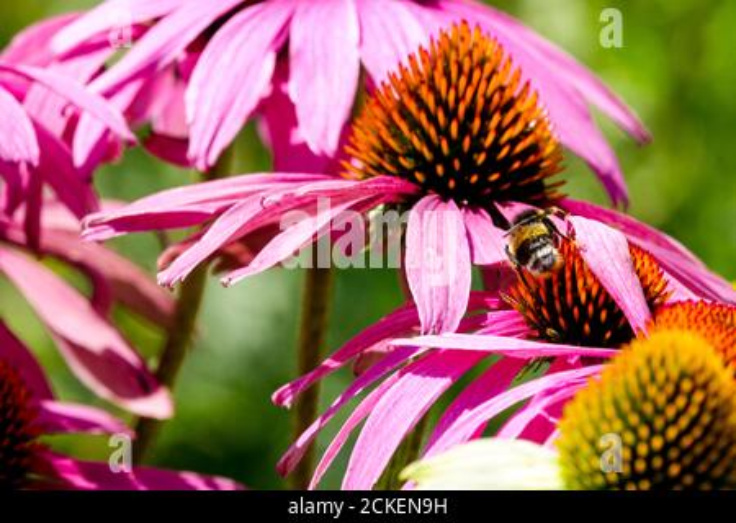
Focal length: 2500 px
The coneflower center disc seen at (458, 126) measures 3.7 centimeters across.
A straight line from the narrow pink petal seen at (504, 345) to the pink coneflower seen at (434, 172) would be 7.8 centimeters long.
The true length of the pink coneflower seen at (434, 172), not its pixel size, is 11.9 centimeters.
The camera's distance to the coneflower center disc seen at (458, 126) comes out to 46.7 centimeters.
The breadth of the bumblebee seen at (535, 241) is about 1.0 centimeters.
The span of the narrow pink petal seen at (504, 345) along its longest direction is 3.5 centimeters.
